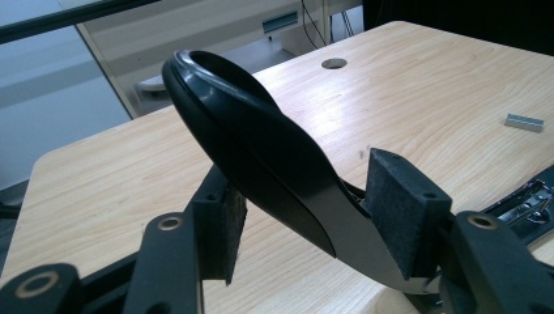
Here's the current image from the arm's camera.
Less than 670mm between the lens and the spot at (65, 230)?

Yes

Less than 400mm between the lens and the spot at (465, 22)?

No

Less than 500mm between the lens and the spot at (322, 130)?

Yes

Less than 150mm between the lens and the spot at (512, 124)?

No

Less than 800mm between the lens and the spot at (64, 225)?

Yes

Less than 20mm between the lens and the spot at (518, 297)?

No

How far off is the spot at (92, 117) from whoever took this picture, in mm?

Approx. 1279mm

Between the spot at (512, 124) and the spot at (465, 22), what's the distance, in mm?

Approx. 817mm

